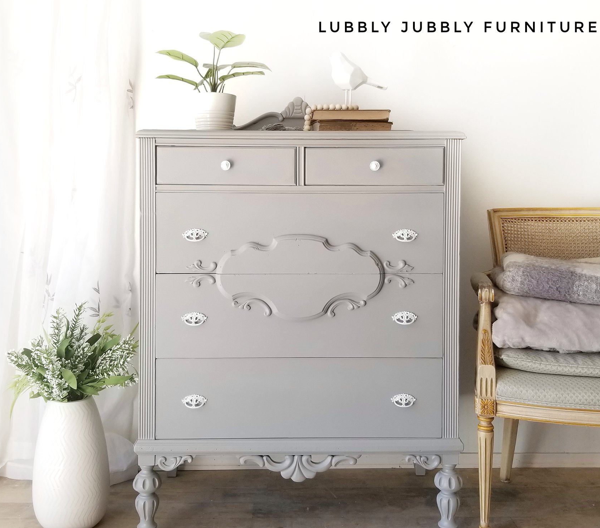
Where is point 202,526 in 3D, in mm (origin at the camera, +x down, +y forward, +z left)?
(893, 1892, 331)

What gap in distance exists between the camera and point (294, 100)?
7.16 ft

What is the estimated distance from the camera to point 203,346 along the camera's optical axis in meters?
1.78

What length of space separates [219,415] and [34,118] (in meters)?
1.30

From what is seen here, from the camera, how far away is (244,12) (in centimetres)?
226

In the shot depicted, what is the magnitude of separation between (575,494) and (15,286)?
7.48 feet

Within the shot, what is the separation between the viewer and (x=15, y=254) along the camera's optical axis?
6.90 ft

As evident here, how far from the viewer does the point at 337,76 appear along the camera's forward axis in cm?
201

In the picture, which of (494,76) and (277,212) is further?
(494,76)

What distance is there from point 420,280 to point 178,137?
89cm

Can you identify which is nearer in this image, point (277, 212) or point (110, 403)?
point (277, 212)

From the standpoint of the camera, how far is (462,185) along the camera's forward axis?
2359 millimetres

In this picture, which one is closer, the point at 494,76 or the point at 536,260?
the point at 536,260

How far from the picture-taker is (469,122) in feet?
7.65

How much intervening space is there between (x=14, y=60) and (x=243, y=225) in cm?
112

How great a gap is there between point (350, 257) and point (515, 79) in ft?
3.82

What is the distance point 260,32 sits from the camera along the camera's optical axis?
2.27 meters

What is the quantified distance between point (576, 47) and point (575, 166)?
0.48 meters

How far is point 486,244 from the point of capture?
2.37 meters

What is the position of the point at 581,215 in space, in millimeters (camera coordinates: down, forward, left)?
(-188, 2193, -1087)

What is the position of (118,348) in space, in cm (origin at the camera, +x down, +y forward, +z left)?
(29, 191, 62)
